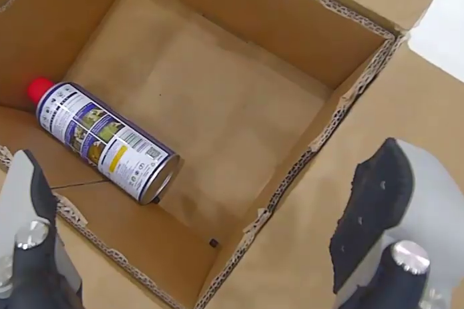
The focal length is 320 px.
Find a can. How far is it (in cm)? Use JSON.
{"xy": [135, 161], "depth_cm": 32.1}
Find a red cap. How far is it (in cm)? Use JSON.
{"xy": [41, 85], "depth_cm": 37.1}
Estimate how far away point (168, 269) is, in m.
0.255
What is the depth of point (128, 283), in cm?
21.8
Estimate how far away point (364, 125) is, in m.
0.197
